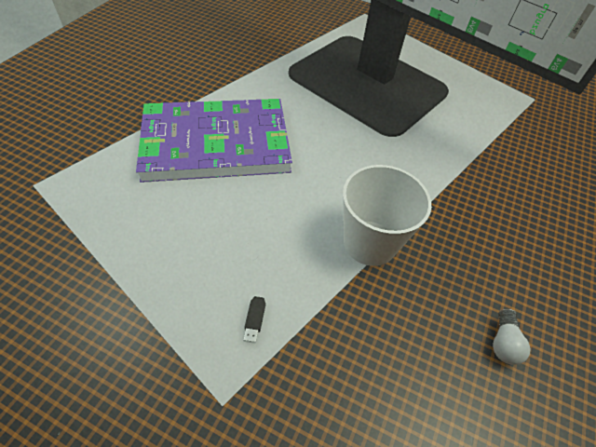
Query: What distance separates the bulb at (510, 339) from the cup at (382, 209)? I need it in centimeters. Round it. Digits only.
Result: 18
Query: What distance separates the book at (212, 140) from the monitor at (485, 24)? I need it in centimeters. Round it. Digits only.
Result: 36
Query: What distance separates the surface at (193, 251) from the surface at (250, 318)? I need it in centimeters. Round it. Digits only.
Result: 11
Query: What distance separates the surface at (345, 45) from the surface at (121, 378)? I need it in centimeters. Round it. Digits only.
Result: 61
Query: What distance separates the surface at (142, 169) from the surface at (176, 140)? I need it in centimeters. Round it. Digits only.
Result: 6
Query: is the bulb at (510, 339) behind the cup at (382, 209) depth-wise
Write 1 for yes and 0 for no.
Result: 0
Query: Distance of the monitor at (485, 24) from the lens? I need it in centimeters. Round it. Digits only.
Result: 48
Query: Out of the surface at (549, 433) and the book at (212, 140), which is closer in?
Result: surface at (549, 433)
